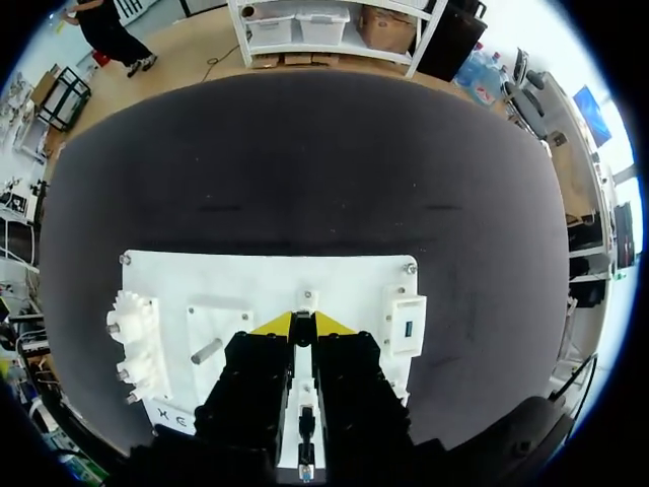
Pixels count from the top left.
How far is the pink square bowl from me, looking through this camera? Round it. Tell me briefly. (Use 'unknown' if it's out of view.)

unknown

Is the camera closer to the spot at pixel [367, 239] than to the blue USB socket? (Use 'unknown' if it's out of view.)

no

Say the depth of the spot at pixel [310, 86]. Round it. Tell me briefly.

Looks like 0.20 meters.

